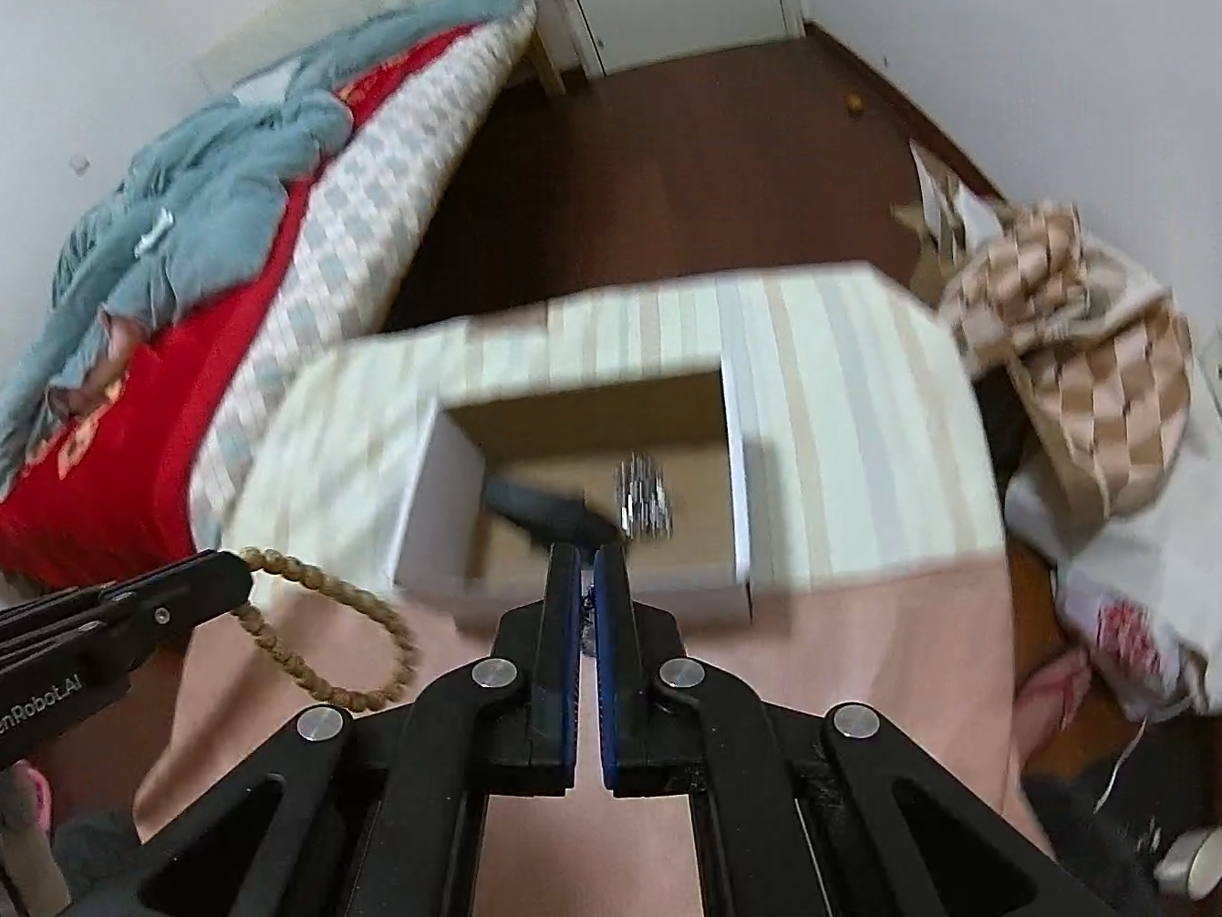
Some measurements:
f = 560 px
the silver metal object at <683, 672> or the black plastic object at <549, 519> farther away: The black plastic object.
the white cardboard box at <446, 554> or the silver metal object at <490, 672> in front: The silver metal object.
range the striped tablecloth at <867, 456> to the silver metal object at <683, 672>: 27cm.
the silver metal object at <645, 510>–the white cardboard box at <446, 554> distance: 12cm.
